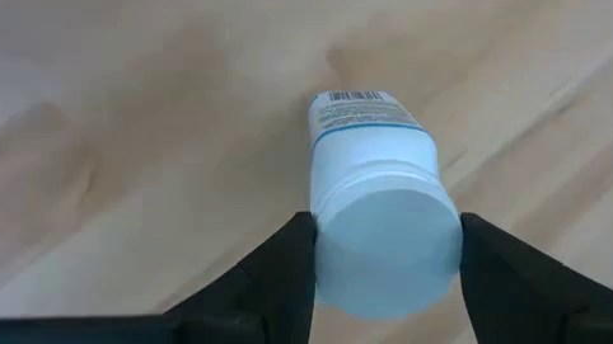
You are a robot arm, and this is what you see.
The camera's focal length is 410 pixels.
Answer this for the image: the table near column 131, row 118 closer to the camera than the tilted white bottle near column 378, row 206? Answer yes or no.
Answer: no
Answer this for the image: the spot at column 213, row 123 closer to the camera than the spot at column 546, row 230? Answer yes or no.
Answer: yes
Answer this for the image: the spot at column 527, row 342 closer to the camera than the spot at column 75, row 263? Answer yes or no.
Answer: yes
